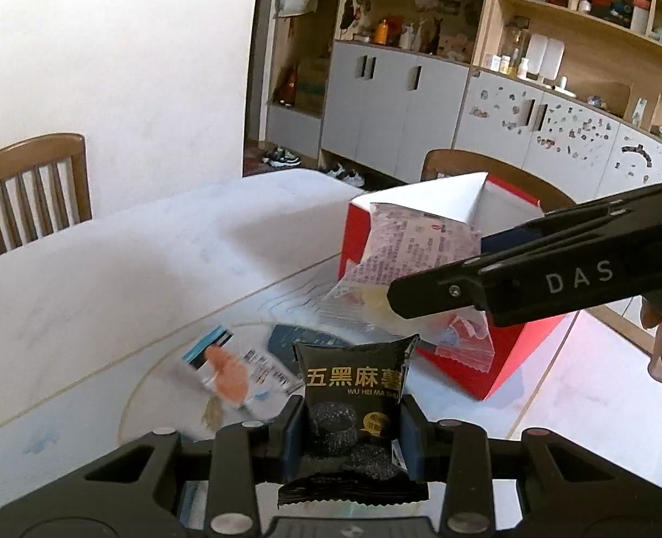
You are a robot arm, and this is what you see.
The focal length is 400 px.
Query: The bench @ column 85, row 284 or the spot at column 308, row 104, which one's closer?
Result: bench @ column 85, row 284
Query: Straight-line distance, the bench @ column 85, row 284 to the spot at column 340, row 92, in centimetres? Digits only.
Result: 229.9
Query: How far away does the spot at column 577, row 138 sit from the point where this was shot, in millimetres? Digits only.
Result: 1564
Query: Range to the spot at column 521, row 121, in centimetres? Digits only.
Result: 172.2
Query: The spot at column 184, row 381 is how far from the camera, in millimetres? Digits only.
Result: 315
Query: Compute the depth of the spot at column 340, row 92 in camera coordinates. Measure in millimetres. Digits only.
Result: 2379
